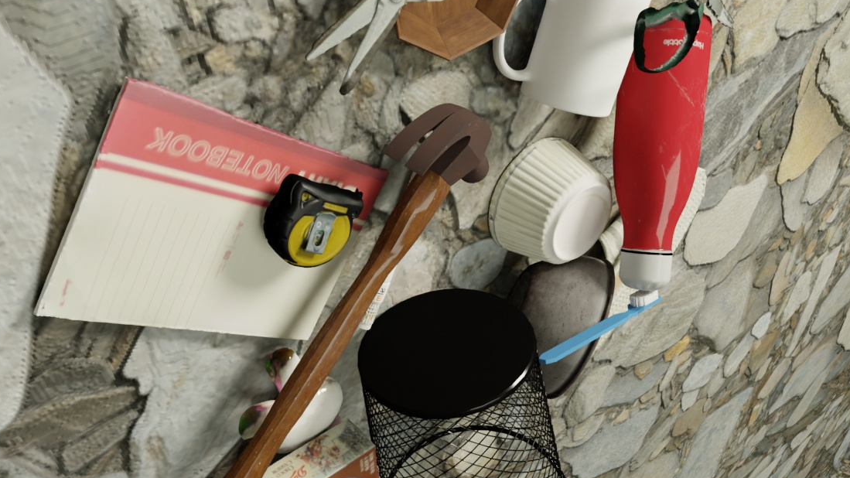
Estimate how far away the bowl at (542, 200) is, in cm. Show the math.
Edges: (550, 137), (550, 263)
Actual size ≈ 11.5 cm
Size in pixels = 263 - 137 = 126 px
Focal length ≈ 710 px
Distance from the camera = focal length · actual size / size in pixels = 710 · 11.5 / 126 = 64.8 cm
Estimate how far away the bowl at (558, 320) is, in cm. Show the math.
Edges: (551, 264), (551, 398)
Actual size ≈ 13.0 cm
Size in pixels = 398 - 264 = 134 px
Distance from the camera = focal length · actual size / size in pixels = 710 · 13.0 / 134 = 68.9 cm
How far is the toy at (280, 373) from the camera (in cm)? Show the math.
Edges: (288, 347), (244, 439)
Actual size ≈ 8.4 cm
Size in pixels = √((288 - 244)² + (439 - 347)²) = 102 px
Distance from the camera = focal length · actual size / size in pixels = 710 · 8.4 / 102 = 58.5 cm
